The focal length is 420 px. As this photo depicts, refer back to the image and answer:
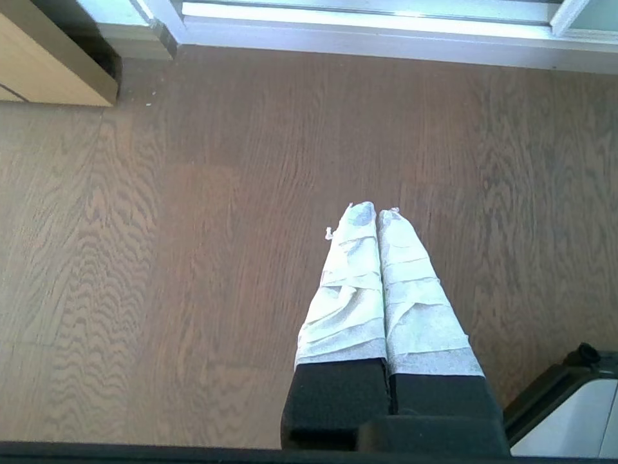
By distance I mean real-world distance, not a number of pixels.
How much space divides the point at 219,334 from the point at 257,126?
0.361 metres

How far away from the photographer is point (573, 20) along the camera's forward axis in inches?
23.91

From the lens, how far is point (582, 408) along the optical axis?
38.4cm

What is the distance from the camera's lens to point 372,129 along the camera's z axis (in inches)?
28.53

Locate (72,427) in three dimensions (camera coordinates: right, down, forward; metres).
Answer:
(-0.380, 0.315, 0.683)

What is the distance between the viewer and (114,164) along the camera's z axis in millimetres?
754

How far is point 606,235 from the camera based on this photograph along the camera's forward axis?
0.657 m

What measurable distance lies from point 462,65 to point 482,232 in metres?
0.302

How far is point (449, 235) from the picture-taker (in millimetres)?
683

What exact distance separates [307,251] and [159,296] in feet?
0.842

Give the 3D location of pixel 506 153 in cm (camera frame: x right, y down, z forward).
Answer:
(34.0, -13.4, 69.6)

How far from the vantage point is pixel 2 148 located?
0.778 m

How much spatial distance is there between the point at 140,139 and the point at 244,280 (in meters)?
0.315

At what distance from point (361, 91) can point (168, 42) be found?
352mm

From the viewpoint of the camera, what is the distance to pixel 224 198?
72.7cm

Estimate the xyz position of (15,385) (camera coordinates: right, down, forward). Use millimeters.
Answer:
(-482, 252, 705)

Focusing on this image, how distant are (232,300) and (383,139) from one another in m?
0.376

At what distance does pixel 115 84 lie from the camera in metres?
0.752
